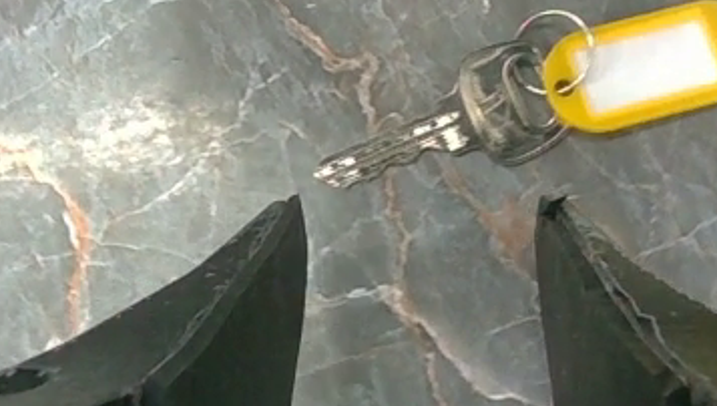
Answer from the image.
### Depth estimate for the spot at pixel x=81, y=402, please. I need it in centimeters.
6.8 centimeters.

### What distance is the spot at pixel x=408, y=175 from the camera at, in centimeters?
17.9 centimeters.

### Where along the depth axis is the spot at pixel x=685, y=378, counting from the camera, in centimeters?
7.4 centimeters.

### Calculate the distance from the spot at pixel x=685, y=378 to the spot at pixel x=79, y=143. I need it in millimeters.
142 millimeters.

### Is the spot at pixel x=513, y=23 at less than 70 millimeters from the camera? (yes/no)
No.

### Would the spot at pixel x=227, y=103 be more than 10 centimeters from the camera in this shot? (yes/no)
Yes.

